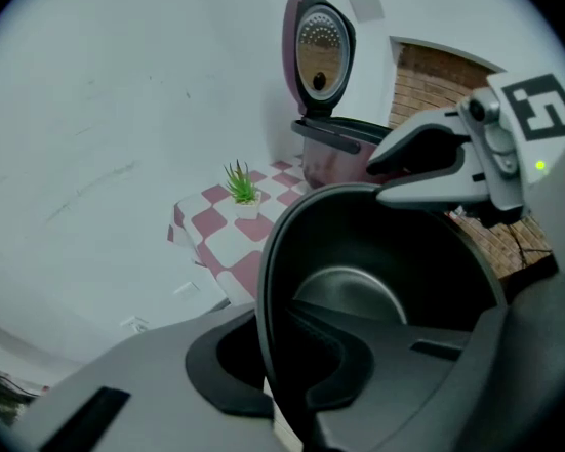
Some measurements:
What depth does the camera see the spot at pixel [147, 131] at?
23.4 cm

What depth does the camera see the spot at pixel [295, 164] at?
55.8 cm

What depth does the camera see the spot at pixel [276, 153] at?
53.6 cm

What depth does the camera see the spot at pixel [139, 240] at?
32.8 cm

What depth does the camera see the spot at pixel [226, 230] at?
30.4 cm

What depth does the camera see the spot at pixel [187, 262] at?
48.2 cm

